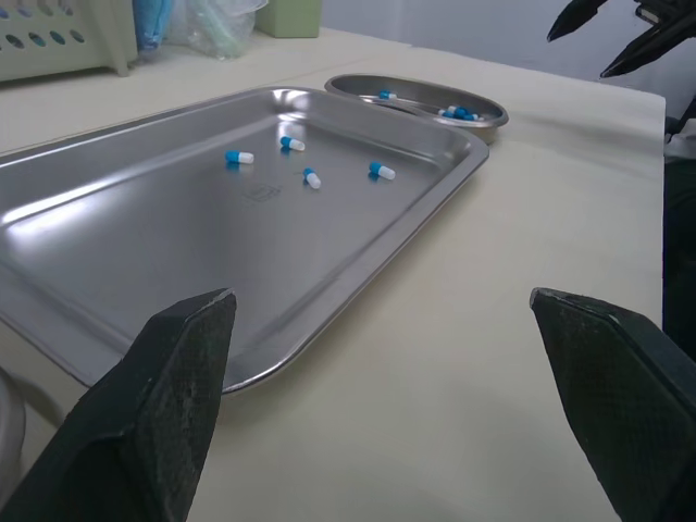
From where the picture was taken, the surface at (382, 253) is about 0.192m away.
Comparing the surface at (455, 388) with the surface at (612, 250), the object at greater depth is the surface at (612, 250).
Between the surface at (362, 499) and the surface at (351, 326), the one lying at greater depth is the surface at (351, 326).
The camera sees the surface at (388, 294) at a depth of 0.203m.
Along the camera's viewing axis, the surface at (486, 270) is 0.226m out.
